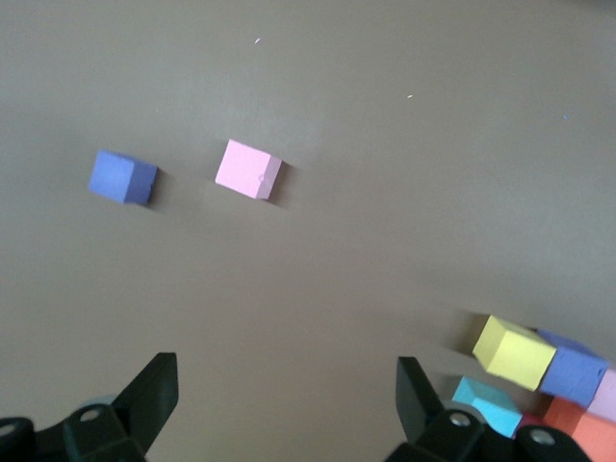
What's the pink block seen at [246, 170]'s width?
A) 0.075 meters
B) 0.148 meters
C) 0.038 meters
A
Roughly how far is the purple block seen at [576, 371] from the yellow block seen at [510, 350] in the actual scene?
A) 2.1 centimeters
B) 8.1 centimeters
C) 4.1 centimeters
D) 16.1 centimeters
B
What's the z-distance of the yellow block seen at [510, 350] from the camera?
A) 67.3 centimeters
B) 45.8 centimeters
B
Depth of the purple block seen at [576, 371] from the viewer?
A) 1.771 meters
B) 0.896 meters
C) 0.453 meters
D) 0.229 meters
C
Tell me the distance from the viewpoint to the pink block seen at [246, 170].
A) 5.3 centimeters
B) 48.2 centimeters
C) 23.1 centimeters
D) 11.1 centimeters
B
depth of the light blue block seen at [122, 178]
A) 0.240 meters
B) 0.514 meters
B
